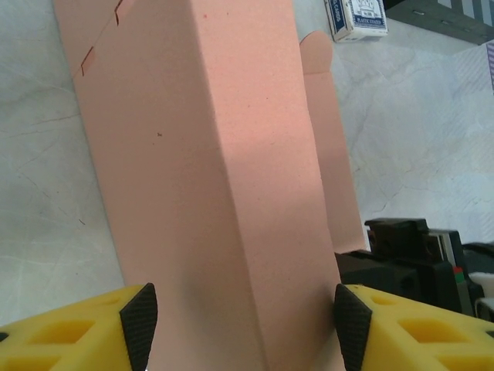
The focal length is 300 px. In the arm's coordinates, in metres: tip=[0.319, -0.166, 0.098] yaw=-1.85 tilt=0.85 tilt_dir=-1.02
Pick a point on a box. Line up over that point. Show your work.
Box: at (356, 19)
Where the gripper would land: (245, 301)
Offset right in the image ~ 0.163 m
Offset up in the image ~ 0.198 m
Image right, in the arm's axes = (cos(yaw), sin(yaw)) = (cos(-1.85), sin(-1.85)) = (-0.276, -0.961)
Image up, in the arm's axes = (-sin(yaw), cos(yaw)) = (0.961, -0.276)
Move = offset right * image right + offset up * image up = 0.163 * (-0.276, -0.961) + 0.198 * (0.961, -0.276) = (0.145, -0.211) m
New position = tip + move = (0.319, -0.166) + (0.145, -0.211) = (0.464, -0.377) m
Distance to move = sqrt(0.145**2 + (-0.211)**2) = 0.256 m
Lined up before the move (within 0.02 m)? 0.256 >= 0.02, so no
